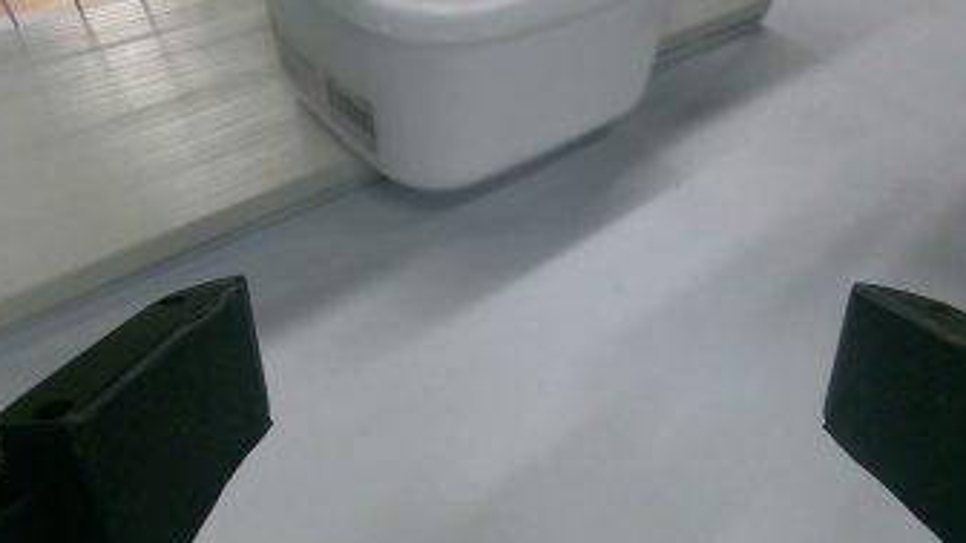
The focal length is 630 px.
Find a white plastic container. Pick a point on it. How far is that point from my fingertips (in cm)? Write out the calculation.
Where the fingertips would meet: pixel (559, 333), depth ~ 11.2 cm
White plastic container: pixel (458, 70), depth ~ 16.5 cm
Ahead = object depth - fingertip depth = 16.5 - 11.2 = 5.3 cm
Right of the fingertips ~ -2.2 cm
Down from the fingertips ~ -6.9 cm
Total distance = sqrt(ahead**2 + right**2 + down**2) = sqrt(5.3**2 + (-2.2)**2 + (-6.9)**2) = 9.0 cm
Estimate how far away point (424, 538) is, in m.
0.15
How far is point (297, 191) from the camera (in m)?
0.21
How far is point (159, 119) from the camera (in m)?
0.22
